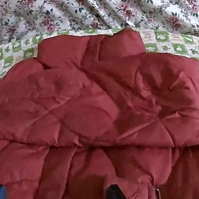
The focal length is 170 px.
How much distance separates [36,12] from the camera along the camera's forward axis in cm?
45.5

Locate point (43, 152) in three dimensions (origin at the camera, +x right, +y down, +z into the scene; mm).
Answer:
(-78, 75, 225)

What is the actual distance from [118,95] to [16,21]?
0.433 meters

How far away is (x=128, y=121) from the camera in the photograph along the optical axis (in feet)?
0.740

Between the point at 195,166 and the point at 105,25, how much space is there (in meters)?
0.444

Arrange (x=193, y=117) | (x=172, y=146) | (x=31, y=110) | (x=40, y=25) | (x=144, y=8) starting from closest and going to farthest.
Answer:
(x=172, y=146) → (x=193, y=117) → (x=31, y=110) → (x=144, y=8) → (x=40, y=25)

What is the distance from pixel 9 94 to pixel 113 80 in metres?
0.186

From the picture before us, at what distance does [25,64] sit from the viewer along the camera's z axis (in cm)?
39.8

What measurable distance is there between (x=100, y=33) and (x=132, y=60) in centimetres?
23.2

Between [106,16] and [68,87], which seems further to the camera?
[106,16]

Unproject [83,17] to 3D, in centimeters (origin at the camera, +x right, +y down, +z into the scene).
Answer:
(-3.2, -24.7, 47.4)

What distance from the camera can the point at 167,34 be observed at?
44.3 cm

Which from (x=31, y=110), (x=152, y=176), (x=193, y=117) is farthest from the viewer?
(x=31, y=110)

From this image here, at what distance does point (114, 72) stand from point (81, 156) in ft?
0.479

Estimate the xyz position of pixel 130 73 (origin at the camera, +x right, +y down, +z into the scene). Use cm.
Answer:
(5.0, -4.3, 27.5)

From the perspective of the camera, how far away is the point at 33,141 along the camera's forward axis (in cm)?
22.7

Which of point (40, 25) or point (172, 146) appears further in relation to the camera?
point (40, 25)

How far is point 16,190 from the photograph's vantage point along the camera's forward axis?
0.181 meters

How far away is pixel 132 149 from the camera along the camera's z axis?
0.674 feet

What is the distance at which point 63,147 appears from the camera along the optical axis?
0.228m

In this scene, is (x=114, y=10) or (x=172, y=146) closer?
(x=172, y=146)

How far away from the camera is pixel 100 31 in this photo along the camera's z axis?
484 millimetres

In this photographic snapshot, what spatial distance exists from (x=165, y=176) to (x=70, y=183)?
0.115 metres
